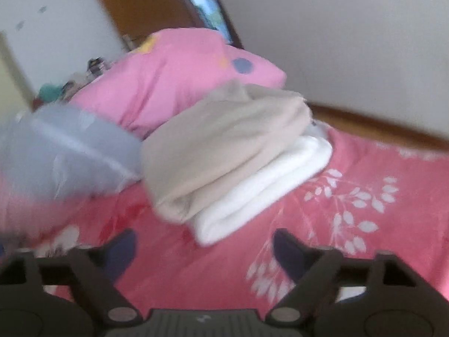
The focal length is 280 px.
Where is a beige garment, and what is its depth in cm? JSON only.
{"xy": [224, 138], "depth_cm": 34.1}
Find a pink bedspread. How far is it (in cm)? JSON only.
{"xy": [426, 207], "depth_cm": 21.8}
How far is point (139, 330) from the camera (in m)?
0.051
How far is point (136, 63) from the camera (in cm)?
60.6
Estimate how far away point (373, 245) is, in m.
0.227
